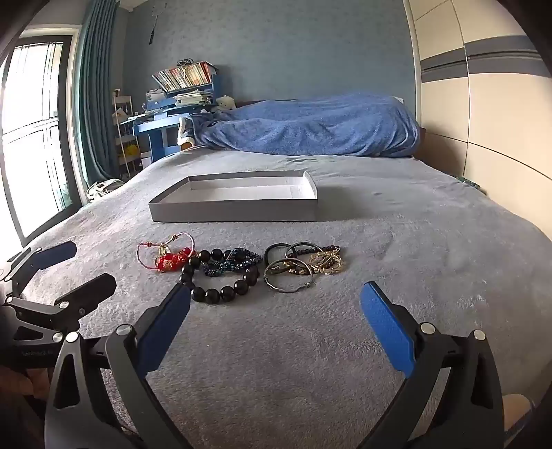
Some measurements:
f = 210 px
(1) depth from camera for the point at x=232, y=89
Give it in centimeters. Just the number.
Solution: 167.8
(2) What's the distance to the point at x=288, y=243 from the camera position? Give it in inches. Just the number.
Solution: 11.0
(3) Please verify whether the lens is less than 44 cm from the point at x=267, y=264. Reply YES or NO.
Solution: YES.
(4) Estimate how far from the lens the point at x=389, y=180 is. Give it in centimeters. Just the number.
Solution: 56.3
